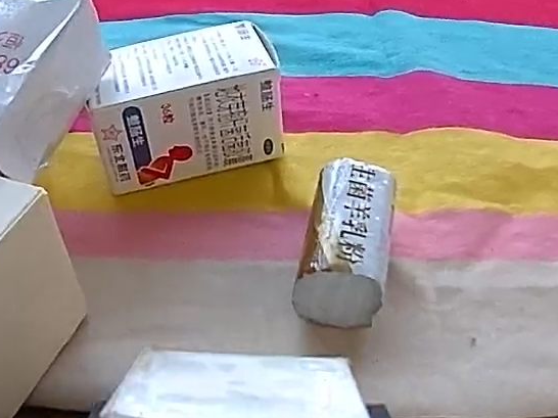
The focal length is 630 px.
### Which has the larger depth value, the rainbow-striped cloth near (539, 48) or the foil-wrapped roll near (343, 240)?
The rainbow-striped cloth

### Would the foil-wrapped roll near (343, 240) go between two walls 5 centimetres apart?
Yes

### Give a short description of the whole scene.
Several boxes and a small cylindrical package with Chinese lettering sit on a brightly striped cloth. The stripes include red, turquoise, magenta, yellow, pink and beige. Some of the boxes are cut off by the left edge, and a pale object pokes in at the bottom.

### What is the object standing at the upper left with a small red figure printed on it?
A white printed box

### If you measured the foil-wrapped roll near (343, 240) with a tape, what would you get along its longest side? A rough figure will do. Don't use digits.
Five centimetres

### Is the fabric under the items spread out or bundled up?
It is spread out, with a few slight wrinkles.

